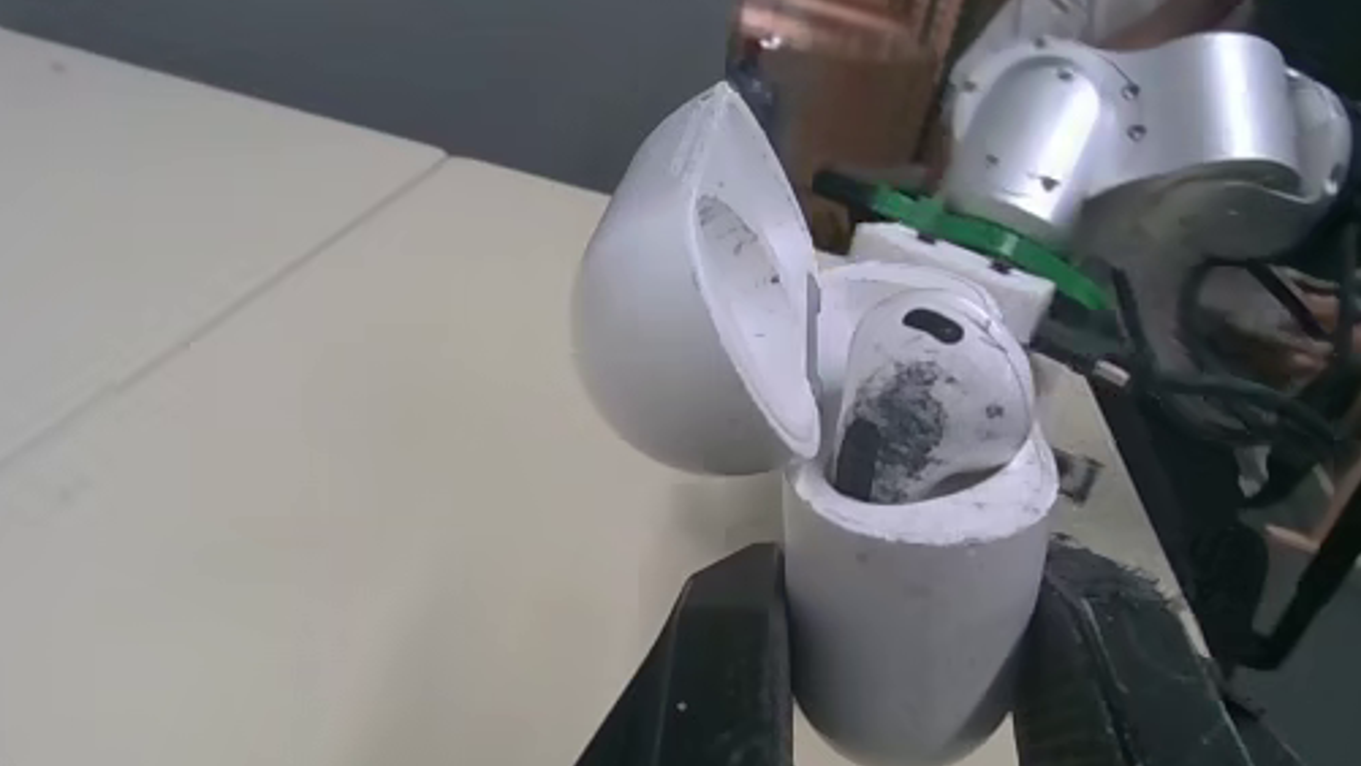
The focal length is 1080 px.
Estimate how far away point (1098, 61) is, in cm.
32.7
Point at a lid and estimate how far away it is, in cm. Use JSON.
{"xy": [694, 313], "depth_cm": 6.9}
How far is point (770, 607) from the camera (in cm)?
7.8
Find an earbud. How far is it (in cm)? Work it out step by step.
Position in the image: (935, 389)
Edges: (923, 499), (956, 295)
Span in pixels = √((956 - 923)² + (499 - 295)²) = 207 px
Physical span ≈ 1.5 cm
Depth = focal length · physical span / span in pixels = 1080 · 1.5 / 207 = 7.8 cm
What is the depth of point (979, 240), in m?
0.309
